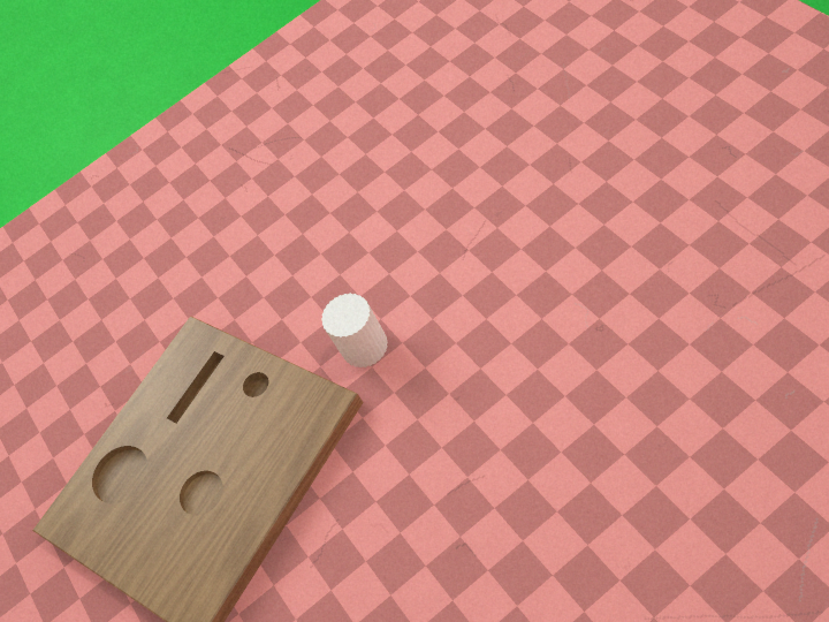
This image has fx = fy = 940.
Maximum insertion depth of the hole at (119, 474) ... 0.4 cm
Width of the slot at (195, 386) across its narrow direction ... 0.5 cm
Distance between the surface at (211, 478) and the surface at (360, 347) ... 7.3 cm
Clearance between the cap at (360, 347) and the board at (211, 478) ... 1.1 cm
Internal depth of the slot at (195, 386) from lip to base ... 0.6 cm
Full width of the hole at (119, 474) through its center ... 2.3 cm
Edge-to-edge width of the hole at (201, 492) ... 1.7 cm
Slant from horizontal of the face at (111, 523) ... 0°
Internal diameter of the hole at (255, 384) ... 1.1 cm
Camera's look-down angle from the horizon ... 55°
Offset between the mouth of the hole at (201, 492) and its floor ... 0.3 cm
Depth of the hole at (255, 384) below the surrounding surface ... 0.5 cm
